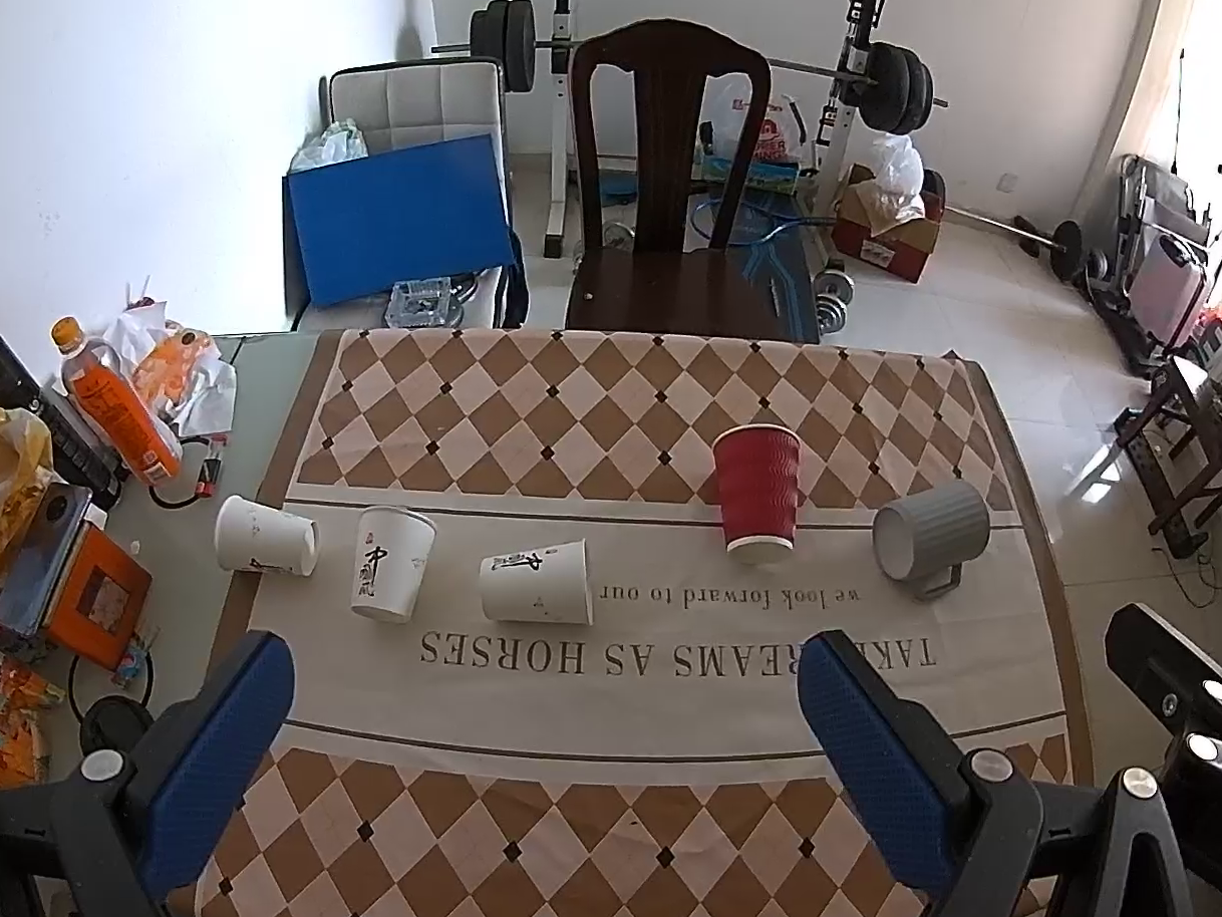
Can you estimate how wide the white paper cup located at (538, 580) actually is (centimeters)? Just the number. 6.1
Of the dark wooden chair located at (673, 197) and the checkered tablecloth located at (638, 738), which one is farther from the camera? dark wooden chair
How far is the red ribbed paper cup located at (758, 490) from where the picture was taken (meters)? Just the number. 0.531
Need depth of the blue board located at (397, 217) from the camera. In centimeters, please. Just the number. 118.3
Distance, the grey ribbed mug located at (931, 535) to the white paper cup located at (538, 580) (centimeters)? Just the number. 36.3
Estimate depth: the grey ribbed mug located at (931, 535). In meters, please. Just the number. 0.483
